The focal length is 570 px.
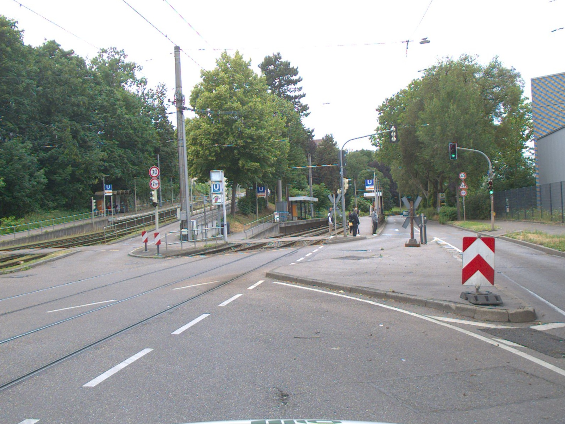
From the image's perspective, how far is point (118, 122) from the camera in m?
68.3

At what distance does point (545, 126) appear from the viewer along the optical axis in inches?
2112

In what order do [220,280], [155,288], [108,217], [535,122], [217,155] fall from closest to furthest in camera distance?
1. [155,288]
2. [220,280]
3. [217,155]
4. [535,122]
5. [108,217]

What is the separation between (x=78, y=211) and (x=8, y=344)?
60.4m

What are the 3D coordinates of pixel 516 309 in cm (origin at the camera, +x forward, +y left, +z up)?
(830, -336, -133)

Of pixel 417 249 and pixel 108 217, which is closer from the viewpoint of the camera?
pixel 417 249

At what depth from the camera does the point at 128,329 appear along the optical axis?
8.11 meters

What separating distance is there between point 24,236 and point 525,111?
5317 centimetres

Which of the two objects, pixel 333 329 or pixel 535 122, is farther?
pixel 535 122

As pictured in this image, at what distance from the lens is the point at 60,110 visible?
59.7 meters

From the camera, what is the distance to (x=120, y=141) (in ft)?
224

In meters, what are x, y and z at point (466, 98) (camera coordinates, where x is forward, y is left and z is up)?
(53.41, -17.09, 10.08)

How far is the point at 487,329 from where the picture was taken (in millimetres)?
7588

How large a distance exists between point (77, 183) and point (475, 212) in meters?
45.1

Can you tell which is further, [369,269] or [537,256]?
[537,256]

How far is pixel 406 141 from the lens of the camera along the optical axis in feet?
205

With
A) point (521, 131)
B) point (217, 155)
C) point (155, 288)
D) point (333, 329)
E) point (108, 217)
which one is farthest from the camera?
point (521, 131)

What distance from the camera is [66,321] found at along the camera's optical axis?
9.02m

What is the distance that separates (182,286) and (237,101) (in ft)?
118

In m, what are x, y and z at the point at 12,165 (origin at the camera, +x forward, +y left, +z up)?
(48.83, 23.40, 3.86)

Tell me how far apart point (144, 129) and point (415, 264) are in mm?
62537

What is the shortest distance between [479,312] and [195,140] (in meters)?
39.8

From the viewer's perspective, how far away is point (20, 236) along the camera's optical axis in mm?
42478
